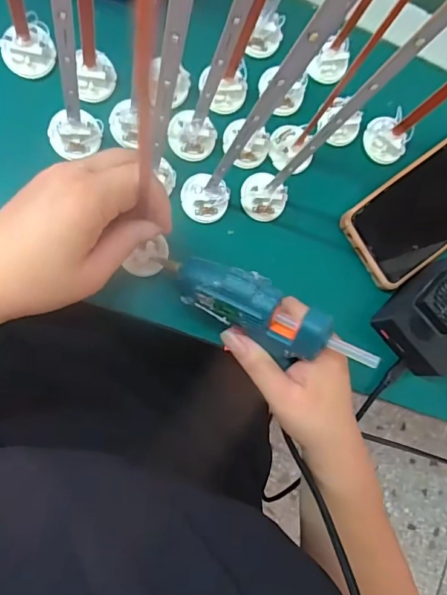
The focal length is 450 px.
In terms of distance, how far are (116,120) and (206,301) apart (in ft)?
0.556

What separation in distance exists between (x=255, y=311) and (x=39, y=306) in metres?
0.137

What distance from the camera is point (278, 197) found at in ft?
1.306

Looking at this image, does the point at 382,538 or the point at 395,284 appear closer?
the point at 382,538

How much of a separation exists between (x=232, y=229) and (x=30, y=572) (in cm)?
30.2

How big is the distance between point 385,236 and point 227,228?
0.137m

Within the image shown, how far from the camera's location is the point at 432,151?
0.445m

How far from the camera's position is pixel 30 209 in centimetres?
24.8

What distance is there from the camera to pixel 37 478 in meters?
0.205

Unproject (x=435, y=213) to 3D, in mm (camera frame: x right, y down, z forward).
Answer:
(183, -67, 438)

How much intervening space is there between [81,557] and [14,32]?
36.5 cm

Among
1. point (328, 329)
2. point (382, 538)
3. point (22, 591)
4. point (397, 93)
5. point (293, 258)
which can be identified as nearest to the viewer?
point (22, 591)

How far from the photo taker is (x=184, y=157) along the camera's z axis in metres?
0.395

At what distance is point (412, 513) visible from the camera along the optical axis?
1.178 metres

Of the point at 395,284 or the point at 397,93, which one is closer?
the point at 395,284

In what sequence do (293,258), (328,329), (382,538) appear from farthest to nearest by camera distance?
(293,258) → (382,538) → (328,329)

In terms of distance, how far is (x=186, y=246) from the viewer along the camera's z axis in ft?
1.269

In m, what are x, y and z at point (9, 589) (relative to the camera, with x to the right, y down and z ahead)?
(-0.087, 0.118, 0.157)

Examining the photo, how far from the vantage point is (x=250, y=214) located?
40.4 centimetres

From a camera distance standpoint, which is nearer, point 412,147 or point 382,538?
point 382,538

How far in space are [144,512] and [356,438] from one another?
0.604 ft

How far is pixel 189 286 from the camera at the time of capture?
0.324m

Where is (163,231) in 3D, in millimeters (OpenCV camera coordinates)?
(-40, -40, 303)
